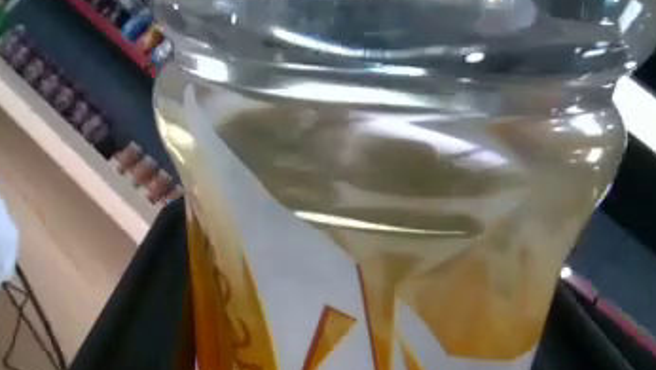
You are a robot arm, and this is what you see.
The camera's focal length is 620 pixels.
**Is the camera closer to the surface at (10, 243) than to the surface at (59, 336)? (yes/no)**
yes

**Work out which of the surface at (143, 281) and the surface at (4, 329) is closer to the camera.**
the surface at (143, 281)

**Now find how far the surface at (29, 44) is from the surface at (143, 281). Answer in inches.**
90.2 inches

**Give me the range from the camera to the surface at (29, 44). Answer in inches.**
82.8 inches

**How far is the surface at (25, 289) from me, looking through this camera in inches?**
24.5 inches

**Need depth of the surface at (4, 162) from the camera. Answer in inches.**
26.0 inches

